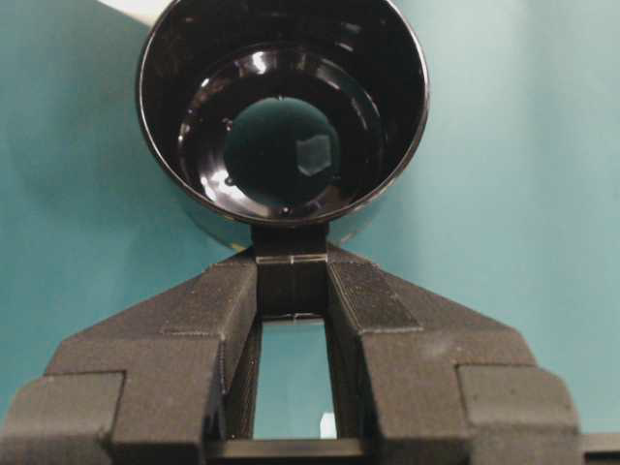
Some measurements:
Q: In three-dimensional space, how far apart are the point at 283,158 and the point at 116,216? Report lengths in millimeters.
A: About 64 millimeters.
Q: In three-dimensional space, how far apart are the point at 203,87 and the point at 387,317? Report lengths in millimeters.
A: About 99 millimeters.
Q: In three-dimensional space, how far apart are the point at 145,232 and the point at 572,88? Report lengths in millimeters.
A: About 153 millimeters.
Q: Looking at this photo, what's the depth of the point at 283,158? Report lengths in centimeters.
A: About 18 centimeters.
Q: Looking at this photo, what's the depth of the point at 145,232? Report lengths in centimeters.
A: About 20 centimeters.
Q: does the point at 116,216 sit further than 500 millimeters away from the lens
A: Nope.
